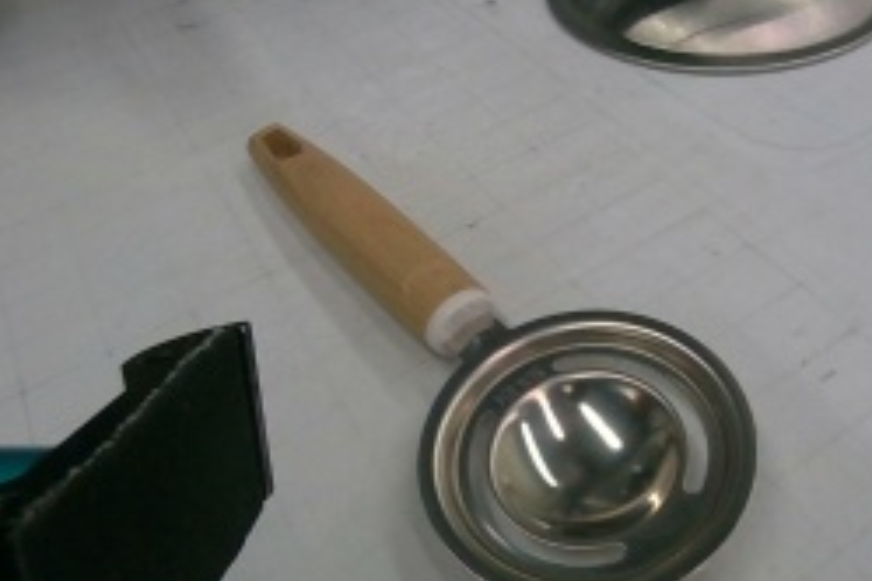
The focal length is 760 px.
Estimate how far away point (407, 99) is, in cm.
27.9
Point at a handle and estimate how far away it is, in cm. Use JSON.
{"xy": [390, 257], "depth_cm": 19.8}
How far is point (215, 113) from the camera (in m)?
0.28
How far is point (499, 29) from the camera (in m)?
0.31
